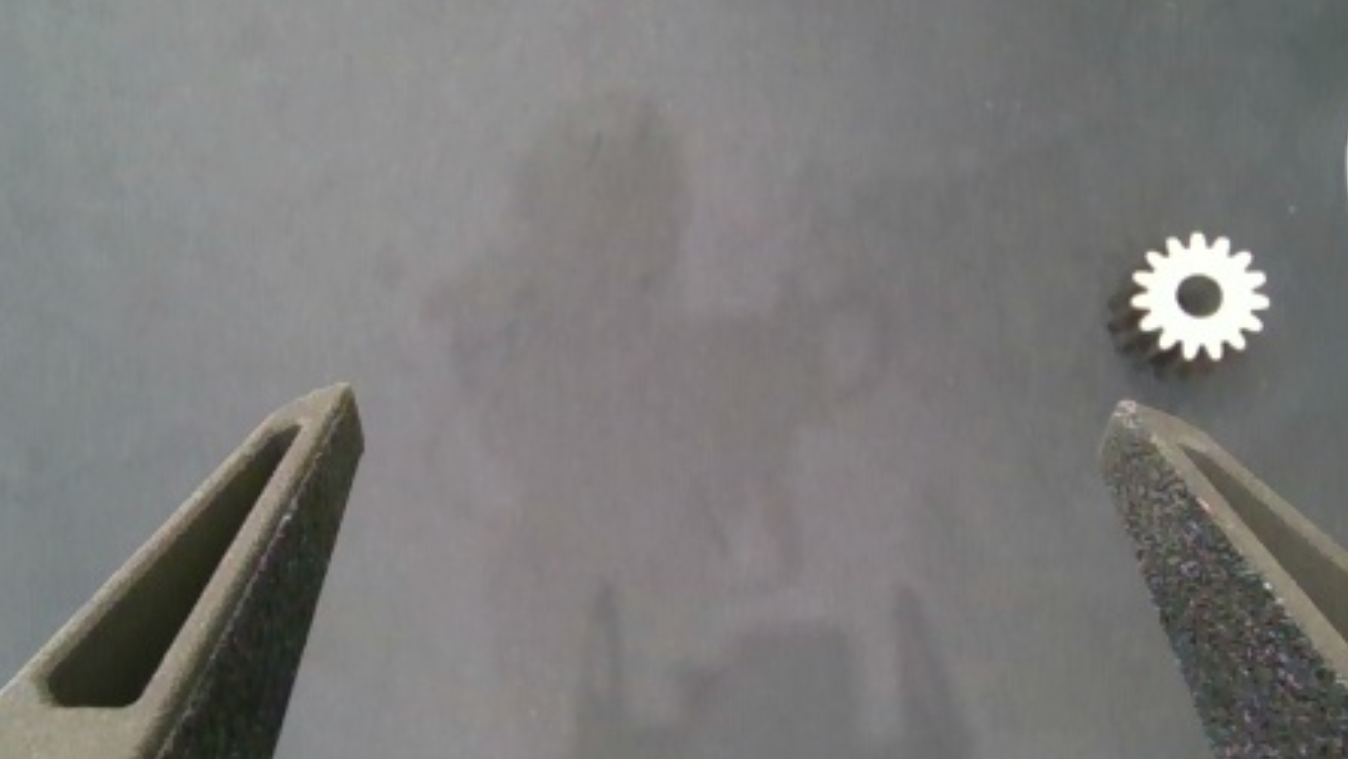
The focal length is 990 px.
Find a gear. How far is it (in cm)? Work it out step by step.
Pixel: (1200, 299)
Endpoints: (1127, 307), (1257, 291)
Size in the image = √((1257 - 1127)² + (307 - 291)²) = 131 px
Physical size ≈ 4.1 cm
Distance = focal length × physical size / size in the image = 990 × 4.1 / 131 = 31.0 cm
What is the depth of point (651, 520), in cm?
35.5
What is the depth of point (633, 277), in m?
0.367
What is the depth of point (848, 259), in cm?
36.0
